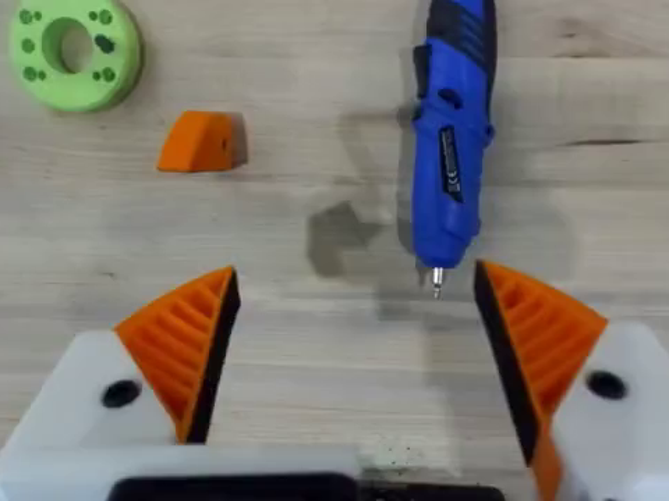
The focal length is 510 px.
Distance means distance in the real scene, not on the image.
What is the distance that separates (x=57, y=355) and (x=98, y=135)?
0.185 m

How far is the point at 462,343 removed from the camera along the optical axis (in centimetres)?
39.8

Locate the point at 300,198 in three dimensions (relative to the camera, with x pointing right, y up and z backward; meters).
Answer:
(-0.026, 0.040, -0.386)

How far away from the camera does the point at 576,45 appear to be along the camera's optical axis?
0.349 metres

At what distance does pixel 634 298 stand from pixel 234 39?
35.4 cm

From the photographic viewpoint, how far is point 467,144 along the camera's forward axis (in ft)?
1.081

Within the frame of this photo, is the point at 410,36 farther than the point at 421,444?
No

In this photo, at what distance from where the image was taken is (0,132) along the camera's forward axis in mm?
395

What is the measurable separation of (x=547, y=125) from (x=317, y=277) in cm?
20.3

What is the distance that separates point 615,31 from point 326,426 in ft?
1.203

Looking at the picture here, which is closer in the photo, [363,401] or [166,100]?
[166,100]

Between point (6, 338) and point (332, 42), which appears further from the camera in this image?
point (6, 338)

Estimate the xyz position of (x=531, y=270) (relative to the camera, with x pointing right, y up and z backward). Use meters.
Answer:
(0.149, -0.015, -0.382)

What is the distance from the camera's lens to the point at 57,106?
0.368 m

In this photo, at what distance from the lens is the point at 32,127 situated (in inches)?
15.46

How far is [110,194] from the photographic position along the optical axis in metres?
0.398

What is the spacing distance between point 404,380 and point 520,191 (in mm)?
172

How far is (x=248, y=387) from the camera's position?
0.420 m

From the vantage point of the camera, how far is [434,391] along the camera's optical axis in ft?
1.336

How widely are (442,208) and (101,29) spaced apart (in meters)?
0.264

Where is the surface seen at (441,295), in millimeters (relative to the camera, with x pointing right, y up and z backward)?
(82, -35, -392)
